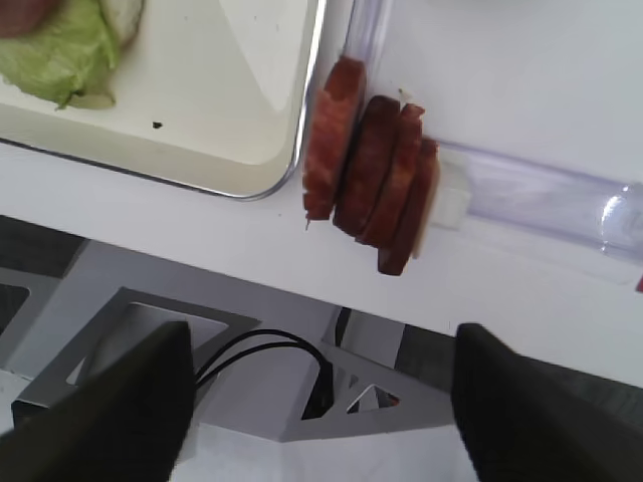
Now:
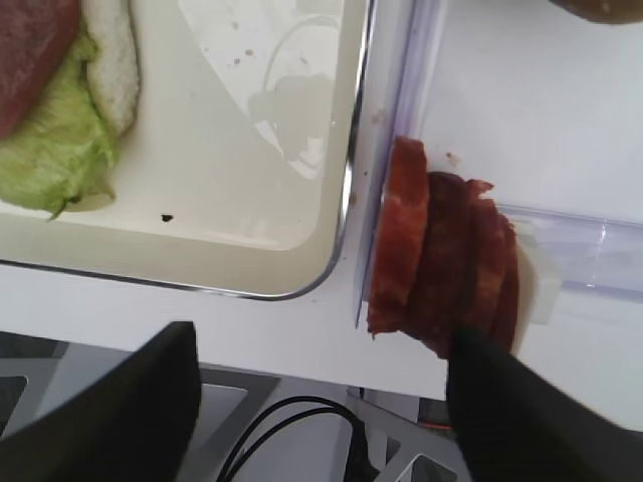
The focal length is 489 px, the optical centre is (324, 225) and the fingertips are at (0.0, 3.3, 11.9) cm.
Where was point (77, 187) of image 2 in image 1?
[83, 82]
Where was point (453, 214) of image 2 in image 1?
[382, 123]
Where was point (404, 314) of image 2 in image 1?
[332, 199]
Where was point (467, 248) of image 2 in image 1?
[388, 149]
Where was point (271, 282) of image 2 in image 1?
[241, 187]
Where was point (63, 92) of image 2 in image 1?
[78, 2]
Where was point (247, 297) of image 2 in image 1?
[221, 196]
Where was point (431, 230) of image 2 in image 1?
[361, 134]
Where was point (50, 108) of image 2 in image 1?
[66, 15]
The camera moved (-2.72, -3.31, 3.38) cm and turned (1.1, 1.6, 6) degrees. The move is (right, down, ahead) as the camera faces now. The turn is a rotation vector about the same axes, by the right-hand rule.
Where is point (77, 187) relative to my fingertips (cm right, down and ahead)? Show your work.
In image 1: (83, 82)
Lens distortion: small
Corrected for the turn = (83, 82) rotated by (-1.1, -1.6, -6) degrees = (54, 117)
Shift in y = 117 - 187 = -70 px
Pixels from centre = 117 - 225 = -108 px
Depth = (focal length × move down - pixels from centre × move ahead) / shift = (489 × (-3.31) - (-108) × 3.38) / (-70) = (-1618.59 - (-365.04)) / (-70) = -1253.55 / (-70) = 17.9 cm
Right of the camera = (x - centre x) × depth / focal length = (77 - 324) × 17.9 / 489 = -9.0 cm
Down from the camera = (y - centre y) × depth / focal length = (187 - 225) × 17.9 / 489 = -1.4 cm
From the fingertips = (right, down, depth) - fingertips = (-9.0, -1.4, 17.9) - (0.0, 3.3, 11.9) = (-9.0, -4.7, 6.0) cm
Between the fingers? no
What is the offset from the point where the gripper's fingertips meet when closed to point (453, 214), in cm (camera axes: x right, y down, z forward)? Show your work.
In image 1: (382, 123)
Lens distortion: small
Corrected for the turn = (382, 123) rotated by (-1.1, -1.6, -6) degrees = (358, 128)
Shift in x = 358 - 453 = -95 px
Pixels from centre = 358 - 324 = 34 px
Depth = (focal length × move right - pixels from centre × move ahead) / shift = (489 × (-2.72) - 34 × 3.38) / (-95) = (-1330.08 - 114.92) / (-95) = -1445 / (-95) = 15.2 cm
Right of the camera = (x - centre x) × depth / focal length = (453 - 324) × 15.2 / 489 = 4.0 cm
Down from the camera = (y - centre y) × depth / focal length = (214 - 225) × 15.2 / 489 = -0.3 cm
From the fingertips = (right, down, depth) - fingertips = (4.0, -0.3, 15.2) - (0.0, 3.3, 11.9) = (4.0, -3.6, 3.3) cm
Between the fingers? no
